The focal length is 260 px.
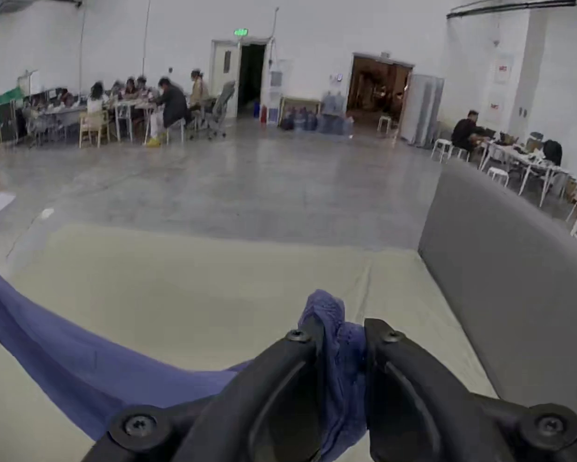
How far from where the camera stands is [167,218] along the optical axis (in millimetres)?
2330

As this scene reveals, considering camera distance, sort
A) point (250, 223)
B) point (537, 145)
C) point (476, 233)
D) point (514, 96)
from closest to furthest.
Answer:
point (476, 233)
point (250, 223)
point (537, 145)
point (514, 96)

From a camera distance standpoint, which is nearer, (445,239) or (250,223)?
(445,239)

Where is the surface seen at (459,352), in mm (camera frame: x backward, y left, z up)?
(-696, -543, -424)

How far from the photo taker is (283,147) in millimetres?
4548

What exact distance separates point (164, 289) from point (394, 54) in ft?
22.933

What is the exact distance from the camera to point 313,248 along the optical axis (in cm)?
120.2

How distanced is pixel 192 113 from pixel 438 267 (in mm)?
4838

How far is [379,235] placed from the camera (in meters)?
2.322

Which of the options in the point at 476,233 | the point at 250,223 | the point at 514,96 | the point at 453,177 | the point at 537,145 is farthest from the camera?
the point at 514,96

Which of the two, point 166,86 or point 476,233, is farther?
point 166,86

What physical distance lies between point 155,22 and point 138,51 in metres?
0.863

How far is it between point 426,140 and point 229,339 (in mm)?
6373

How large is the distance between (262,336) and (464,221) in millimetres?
801

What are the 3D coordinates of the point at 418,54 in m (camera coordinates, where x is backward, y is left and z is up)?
(-5.170, -3.150, 4.527)

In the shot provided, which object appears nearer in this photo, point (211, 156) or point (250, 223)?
point (250, 223)

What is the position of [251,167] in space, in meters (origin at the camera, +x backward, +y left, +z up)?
(-3.548, 0.518, 0.849)

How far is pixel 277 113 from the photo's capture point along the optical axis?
19.727 feet

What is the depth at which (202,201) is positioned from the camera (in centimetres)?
266.8

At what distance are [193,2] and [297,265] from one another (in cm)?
711.3

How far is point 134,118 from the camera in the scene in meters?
4.524

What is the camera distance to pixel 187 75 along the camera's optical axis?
5.674m

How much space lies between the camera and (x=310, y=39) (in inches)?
204.70
